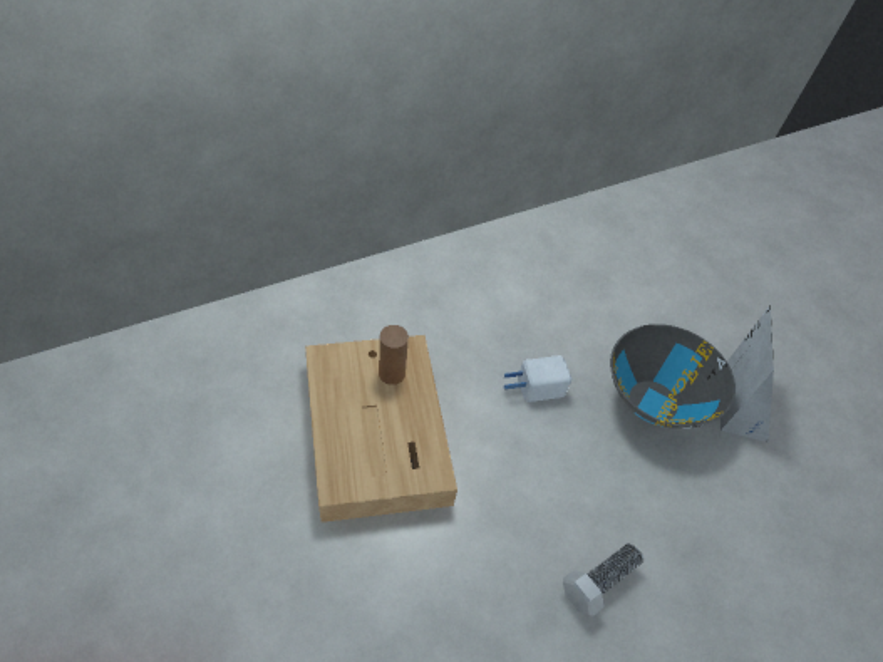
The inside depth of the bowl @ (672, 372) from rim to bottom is 5.0 cm.
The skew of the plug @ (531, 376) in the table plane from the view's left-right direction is 13°.
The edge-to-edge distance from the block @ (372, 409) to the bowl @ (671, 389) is 16.1 cm.
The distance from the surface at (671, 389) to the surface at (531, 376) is 14.9 cm.
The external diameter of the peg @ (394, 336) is 2.5 cm.
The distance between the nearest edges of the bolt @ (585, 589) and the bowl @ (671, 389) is 11.0 cm.
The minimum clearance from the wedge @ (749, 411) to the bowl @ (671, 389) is 1.0 cm.
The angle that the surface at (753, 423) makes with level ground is 90°.
